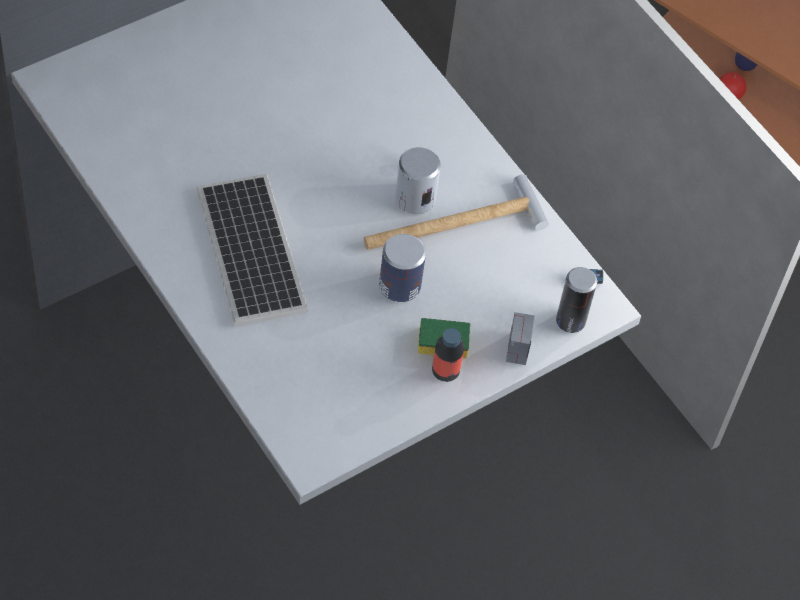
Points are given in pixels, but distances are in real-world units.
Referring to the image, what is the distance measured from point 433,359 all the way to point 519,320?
16.1cm

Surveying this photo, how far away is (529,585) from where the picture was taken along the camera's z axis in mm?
4005

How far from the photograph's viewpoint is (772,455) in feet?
13.842

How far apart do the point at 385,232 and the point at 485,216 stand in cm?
18.6

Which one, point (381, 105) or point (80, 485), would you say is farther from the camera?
point (80, 485)

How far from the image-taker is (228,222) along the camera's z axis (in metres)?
3.460

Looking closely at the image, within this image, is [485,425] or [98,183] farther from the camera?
[485,425]

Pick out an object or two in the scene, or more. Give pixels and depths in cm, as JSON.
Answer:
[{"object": "hammer", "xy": [472, 216], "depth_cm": 349.9}, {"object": "can", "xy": [417, 180], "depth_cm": 343.2}]

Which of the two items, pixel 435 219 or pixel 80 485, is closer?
pixel 435 219

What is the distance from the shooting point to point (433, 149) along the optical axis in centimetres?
360.7

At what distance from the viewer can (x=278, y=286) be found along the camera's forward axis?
339.2 centimetres

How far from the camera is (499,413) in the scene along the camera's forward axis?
422.7 cm

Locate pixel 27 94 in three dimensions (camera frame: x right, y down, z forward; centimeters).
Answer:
(-68.8, -37.9, 360.8)

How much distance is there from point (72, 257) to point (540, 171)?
1.045m

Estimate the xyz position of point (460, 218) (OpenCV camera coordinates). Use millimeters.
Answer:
(108, -146, 3493)

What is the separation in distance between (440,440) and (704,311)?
0.632m

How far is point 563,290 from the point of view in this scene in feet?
10.941

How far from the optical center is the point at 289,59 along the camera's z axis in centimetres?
370.2
